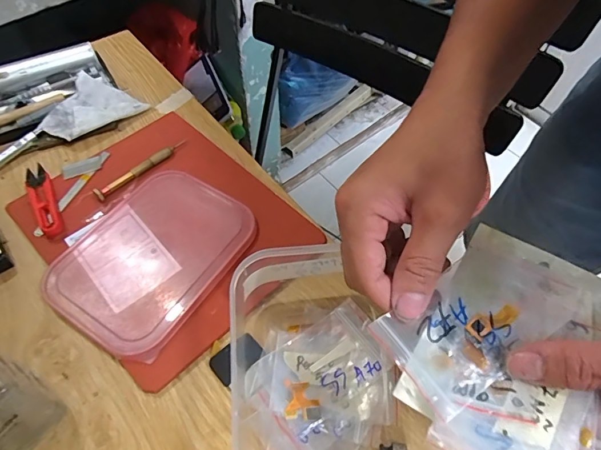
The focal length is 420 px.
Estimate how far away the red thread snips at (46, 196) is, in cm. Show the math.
Edges: (37, 165), (58, 235)
Actual size parallel to the image plane ≈ 7.2 cm
Apparent size = sqrt((58 - 37)^2 + (235 - 165)^2) = 73 px
Depth = focal length * actual size / apparent size = 420 * 7.2 / 73 = 41.4 cm
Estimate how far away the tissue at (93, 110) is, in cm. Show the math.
Edges: (77, 74), (148, 109)
Actual size parallel to the image plane ≈ 8.9 cm
Apparent size = sqrt((148 - 77)^2 + (109 - 74)^2) = 79 px
Depth = focal length * actual size / apparent size = 420 * 8.9 / 79 = 47.3 cm
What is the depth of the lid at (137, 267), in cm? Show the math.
Edges: (209, 185), (84, 334)
Actual size parallel to the image plane ≈ 17.7 cm
Apparent size = sqrt((209 - 84)^2 + (334 - 185)^2) = 194 px
Depth = focal length * actual size / apparent size = 420 * 17.7 / 194 = 38.3 cm
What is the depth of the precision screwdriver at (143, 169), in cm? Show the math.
Edges: (94, 195), (185, 141)
Actual size parallel to the image plane ≈ 10.9 cm
Apparent size = sqrt((185 - 94)^2 + (195 - 141)^2) = 106 px
Depth = focal length * actual size / apparent size = 420 * 10.9 / 106 = 43.2 cm
